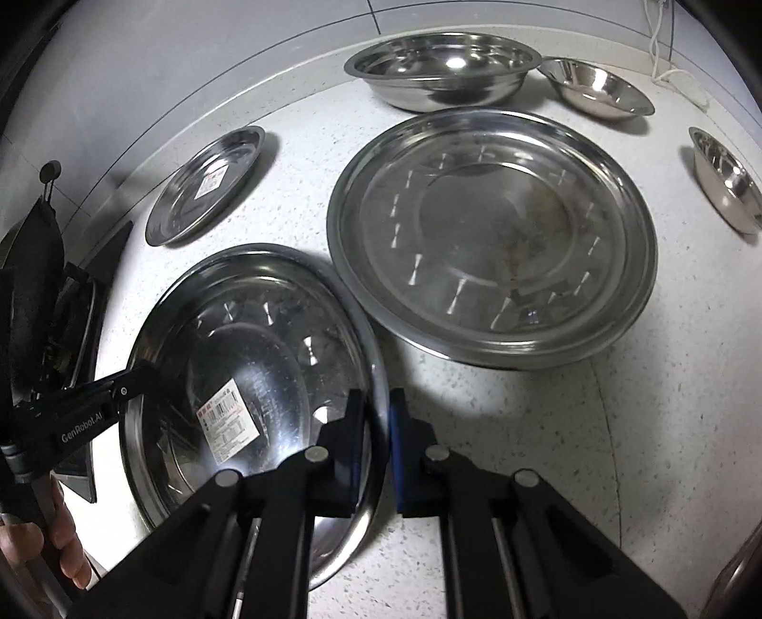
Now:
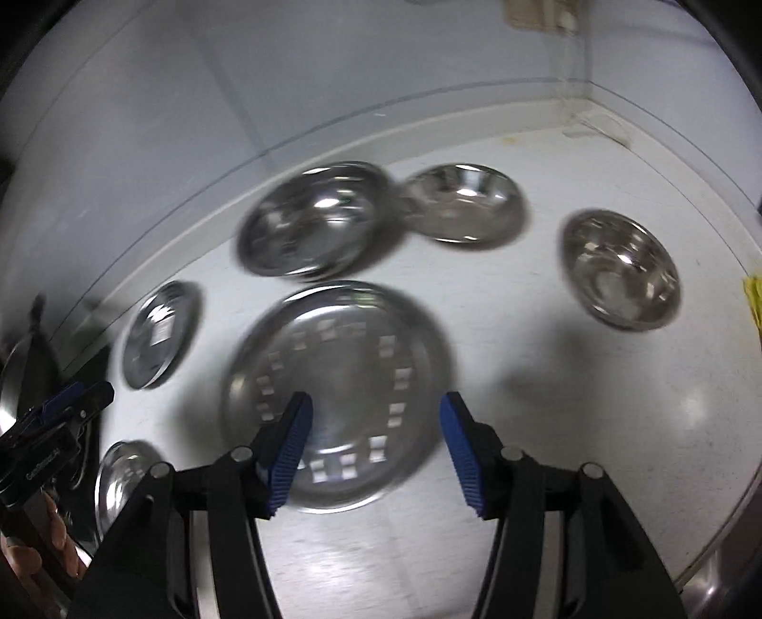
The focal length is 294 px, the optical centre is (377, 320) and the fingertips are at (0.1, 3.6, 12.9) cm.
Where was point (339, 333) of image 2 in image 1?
[499, 157]
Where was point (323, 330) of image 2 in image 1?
[477, 151]
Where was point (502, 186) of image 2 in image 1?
[630, 93]
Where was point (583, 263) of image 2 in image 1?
[708, 169]
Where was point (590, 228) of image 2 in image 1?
[706, 146]
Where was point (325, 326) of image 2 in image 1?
[480, 148]
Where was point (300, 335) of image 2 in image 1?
[445, 153]
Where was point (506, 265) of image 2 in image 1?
[642, 150]
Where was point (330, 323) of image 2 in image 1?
[486, 146]
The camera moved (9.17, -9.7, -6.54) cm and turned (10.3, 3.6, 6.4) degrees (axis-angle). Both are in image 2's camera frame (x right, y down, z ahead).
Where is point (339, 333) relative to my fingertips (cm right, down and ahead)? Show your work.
In image 1: (499, 157)
Lens distortion: too large to triangulate
Depth by eye ≈ 24.6 cm
Right of the camera = (x - centre x) × depth / focal length = (339 - 377) × 24.6 / 294 = -3.2 cm
Down from the camera = (y - centre y) × depth / focal length = (333 - 320) × 24.6 / 294 = 1.1 cm
From the fingertips = (right, down, depth) - fingertips = (-3.2, 1.1, 24.6) - (0.1, 3.6, 12.9) = (-3.3, -2.5, 11.7) cm
Between the fingers? no
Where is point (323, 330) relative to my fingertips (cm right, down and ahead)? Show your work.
In image 1: (477, 151)
Lens distortion: too large to triangulate
Depth by eye ≈ 25.1 cm
Right of the camera = (x - centre x) × depth / focal length = (323 - 377) × 25.1 / 294 = -4.6 cm
Down from the camera = (y - centre y) × depth / focal length = (330 - 320) × 25.1 / 294 = 0.9 cm
From the fingertips = (right, down, depth) - fingertips = (-4.6, 0.9, 25.1) - (0.1, 3.6, 12.9) = (-4.7, -2.7, 12.2) cm
Between the fingers? no
